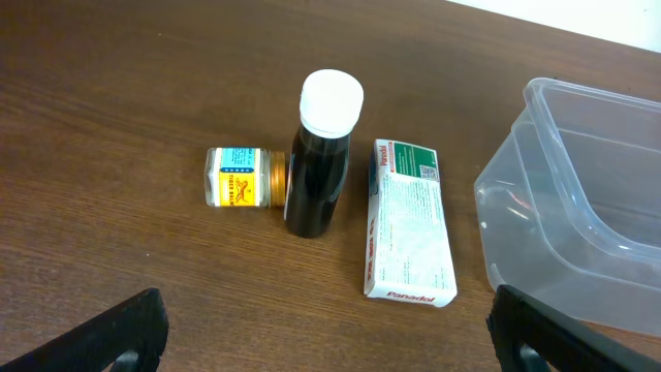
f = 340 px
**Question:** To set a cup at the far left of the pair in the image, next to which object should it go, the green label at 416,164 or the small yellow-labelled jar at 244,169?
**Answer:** The small yellow-labelled jar.

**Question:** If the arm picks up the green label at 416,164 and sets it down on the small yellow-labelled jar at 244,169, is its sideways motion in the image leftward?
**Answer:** Yes.

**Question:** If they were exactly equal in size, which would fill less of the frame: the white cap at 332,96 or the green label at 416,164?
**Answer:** The green label.

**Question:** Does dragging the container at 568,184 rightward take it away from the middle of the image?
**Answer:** Yes.

